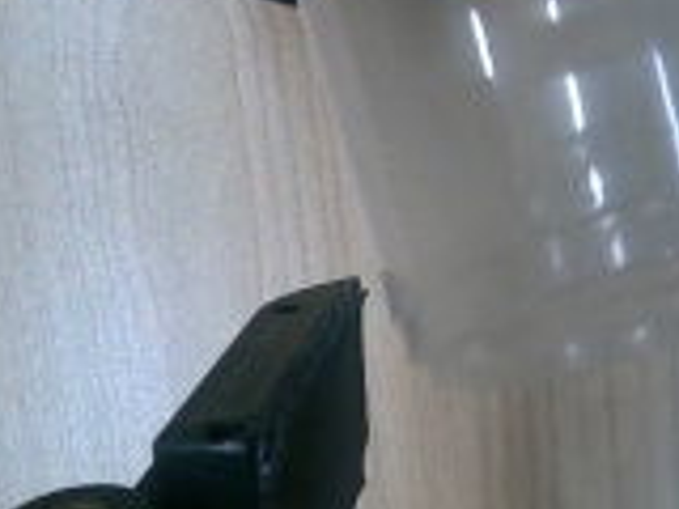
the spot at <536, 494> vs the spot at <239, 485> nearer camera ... spot at <239, 485>
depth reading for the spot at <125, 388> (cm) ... 18.5
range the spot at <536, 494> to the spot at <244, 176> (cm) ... 8.5
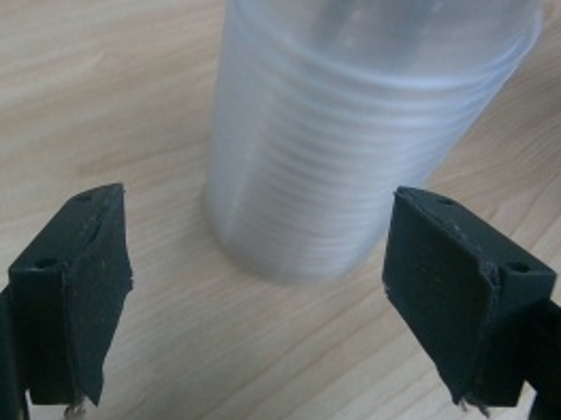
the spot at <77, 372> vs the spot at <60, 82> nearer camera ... spot at <77, 372>
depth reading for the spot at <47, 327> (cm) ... 6.7
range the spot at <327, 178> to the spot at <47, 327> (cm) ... 7.6
